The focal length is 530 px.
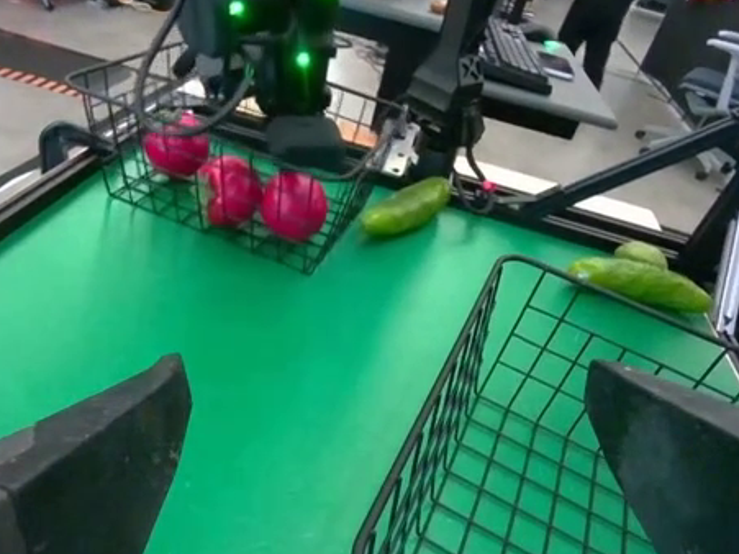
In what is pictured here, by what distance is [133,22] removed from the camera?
12.535ft

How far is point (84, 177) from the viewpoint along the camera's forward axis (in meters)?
0.564

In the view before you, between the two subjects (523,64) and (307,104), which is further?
(523,64)

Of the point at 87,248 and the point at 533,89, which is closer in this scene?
the point at 87,248

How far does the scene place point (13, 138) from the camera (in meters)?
2.261

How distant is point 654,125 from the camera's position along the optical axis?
4.099 metres

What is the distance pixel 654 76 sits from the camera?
469.1cm

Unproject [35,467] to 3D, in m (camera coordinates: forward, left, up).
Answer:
(0.060, 0.040, -0.023)

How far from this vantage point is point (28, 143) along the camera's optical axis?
7.424 feet

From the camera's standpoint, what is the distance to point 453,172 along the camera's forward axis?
72.6cm

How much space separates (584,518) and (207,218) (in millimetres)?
425

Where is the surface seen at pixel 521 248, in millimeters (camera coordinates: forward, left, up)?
(661, -186, 35)

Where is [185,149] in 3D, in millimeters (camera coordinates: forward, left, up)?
(569, 200, 138)

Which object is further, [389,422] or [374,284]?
[374,284]

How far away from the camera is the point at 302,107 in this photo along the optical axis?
0.453m

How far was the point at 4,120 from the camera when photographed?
236.3cm

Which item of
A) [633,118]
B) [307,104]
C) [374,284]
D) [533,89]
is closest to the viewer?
[307,104]

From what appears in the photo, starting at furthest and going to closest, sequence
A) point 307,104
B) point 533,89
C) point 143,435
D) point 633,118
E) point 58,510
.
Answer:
point 633,118 > point 533,89 > point 307,104 > point 143,435 > point 58,510

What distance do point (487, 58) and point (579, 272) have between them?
23.32 inches

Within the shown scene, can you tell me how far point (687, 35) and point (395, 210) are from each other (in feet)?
16.335

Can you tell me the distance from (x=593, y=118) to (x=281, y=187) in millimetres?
766

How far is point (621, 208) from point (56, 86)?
2.955 metres

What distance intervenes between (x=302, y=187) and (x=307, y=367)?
182 mm
